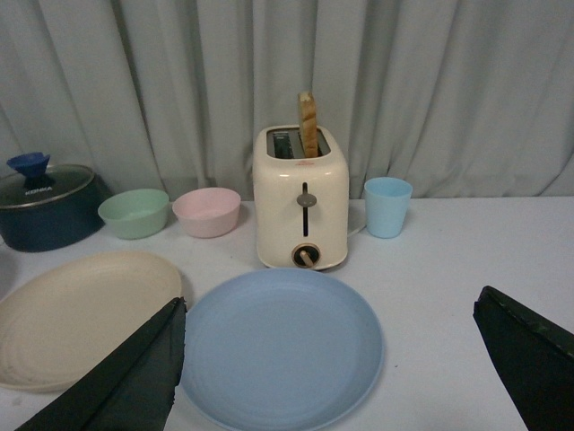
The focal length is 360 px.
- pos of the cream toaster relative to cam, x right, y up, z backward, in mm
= 16, 34, -449
